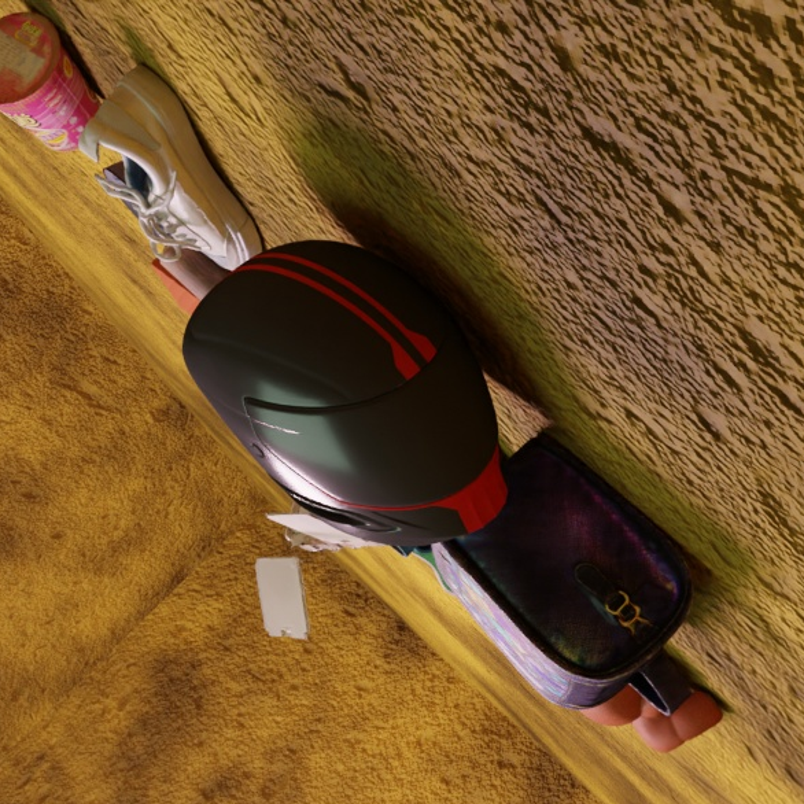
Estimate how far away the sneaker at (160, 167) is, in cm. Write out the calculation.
Edges: (118, 82), (232, 269)
Physical size parallel to the image plane ~ 19.2 cm
Size in pixels = sqrt((232 - 118)**2 + (269 - 82)**2) = 219 px
Focal length ~ 1260 px
Depth = focal length * physical size / size in pixels = 1260 * 19.2 / 219 = 110.5 cm
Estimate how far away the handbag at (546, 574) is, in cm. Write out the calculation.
Edges: (496, 516), (691, 693)
Physical size parallel to the image plane ~ 20.4 cm
Size in pixels = sqrt((691 - 496)**2 + (693 - 516)**2) = 263 px
Depth = focal length * physical size / size in pixels = 1260 * 20.4 / 263 = 97.7 cm
